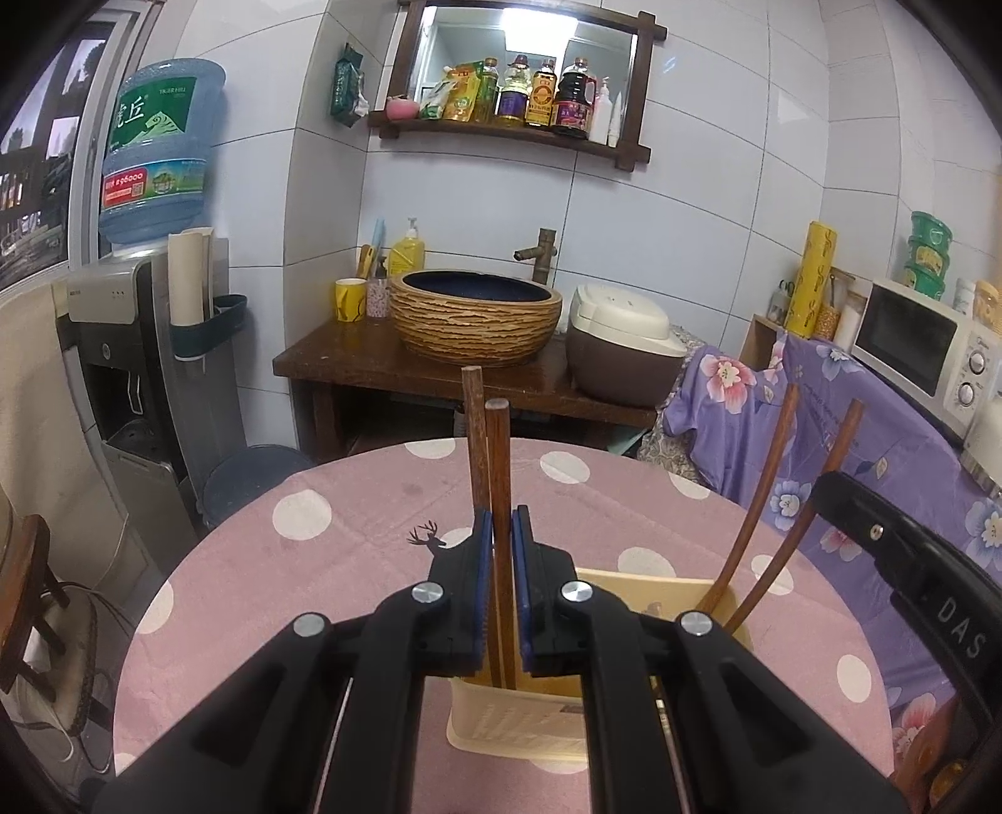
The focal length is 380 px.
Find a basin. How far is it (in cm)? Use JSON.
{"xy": [461, 317], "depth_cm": 68.2}
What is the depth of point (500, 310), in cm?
68.1
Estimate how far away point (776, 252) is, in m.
0.947
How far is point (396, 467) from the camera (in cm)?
46.3
